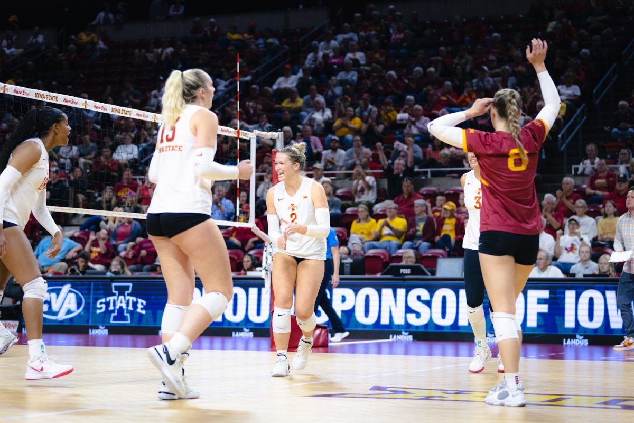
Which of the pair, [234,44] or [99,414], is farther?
[234,44]

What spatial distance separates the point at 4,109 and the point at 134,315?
31.2 feet

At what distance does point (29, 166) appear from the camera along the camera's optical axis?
224 inches

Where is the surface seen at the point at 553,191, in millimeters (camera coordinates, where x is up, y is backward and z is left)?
(383, -14984, -4567)

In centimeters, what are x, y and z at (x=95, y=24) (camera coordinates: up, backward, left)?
(596, -2469, 705)

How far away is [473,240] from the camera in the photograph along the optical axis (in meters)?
7.07

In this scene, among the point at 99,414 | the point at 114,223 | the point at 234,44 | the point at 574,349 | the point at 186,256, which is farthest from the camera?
the point at 234,44

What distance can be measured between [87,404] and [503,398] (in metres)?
2.42

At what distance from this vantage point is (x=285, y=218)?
6.69 meters

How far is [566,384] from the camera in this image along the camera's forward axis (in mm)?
5871

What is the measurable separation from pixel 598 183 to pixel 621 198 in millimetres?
642

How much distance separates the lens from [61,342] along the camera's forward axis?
35.0 feet

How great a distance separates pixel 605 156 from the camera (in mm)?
15211

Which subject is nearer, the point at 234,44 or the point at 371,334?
the point at 371,334

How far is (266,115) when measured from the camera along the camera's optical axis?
1820 cm

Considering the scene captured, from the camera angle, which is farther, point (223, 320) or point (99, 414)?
point (223, 320)

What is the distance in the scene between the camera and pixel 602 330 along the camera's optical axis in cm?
1088

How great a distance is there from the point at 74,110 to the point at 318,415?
14.4 meters

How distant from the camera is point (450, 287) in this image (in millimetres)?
11445

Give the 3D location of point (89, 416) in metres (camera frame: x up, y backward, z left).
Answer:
(-1.06, -4.01, 1.18)

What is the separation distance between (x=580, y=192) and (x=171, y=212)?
10.9 metres

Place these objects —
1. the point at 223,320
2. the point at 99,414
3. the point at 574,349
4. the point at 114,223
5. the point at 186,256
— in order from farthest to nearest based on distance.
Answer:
the point at 114,223, the point at 223,320, the point at 574,349, the point at 186,256, the point at 99,414

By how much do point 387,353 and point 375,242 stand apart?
4.64 meters
